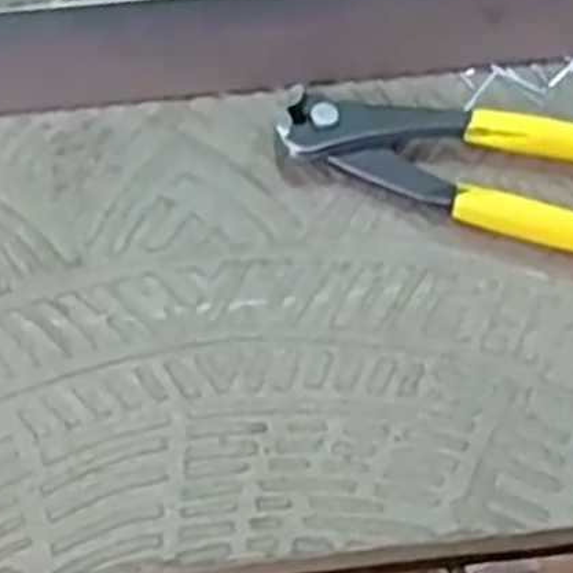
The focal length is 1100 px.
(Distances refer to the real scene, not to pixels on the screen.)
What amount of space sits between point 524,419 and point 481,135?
0.10 m

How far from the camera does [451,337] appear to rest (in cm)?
33.6

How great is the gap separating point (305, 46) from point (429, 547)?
0.586 feet

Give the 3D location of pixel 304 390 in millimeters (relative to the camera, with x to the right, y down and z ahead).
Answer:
(5, 31, 324)

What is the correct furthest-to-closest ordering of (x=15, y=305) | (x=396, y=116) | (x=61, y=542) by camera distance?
(x=396, y=116)
(x=15, y=305)
(x=61, y=542)

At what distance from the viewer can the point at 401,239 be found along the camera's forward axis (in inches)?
13.98

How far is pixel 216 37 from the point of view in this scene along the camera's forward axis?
38.0 cm

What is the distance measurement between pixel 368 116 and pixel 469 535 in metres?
0.14

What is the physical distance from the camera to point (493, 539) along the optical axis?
306mm

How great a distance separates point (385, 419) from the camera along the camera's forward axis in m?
0.32

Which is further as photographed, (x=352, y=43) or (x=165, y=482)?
(x=352, y=43)

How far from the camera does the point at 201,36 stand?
0.38 meters

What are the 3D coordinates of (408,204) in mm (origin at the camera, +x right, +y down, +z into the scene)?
(40, -27, 362)

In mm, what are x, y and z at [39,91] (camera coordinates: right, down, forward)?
(-86, -68, 374)

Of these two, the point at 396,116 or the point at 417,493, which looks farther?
the point at 396,116

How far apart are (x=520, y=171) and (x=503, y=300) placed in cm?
5.1

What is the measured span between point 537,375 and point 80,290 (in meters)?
0.14

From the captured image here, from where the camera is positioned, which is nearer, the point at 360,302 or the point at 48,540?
the point at 48,540

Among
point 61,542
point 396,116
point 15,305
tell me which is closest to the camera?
point 61,542

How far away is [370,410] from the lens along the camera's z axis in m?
0.32

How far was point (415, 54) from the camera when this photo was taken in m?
0.39

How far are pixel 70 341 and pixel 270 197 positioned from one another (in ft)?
0.27

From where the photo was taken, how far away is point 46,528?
0.30m
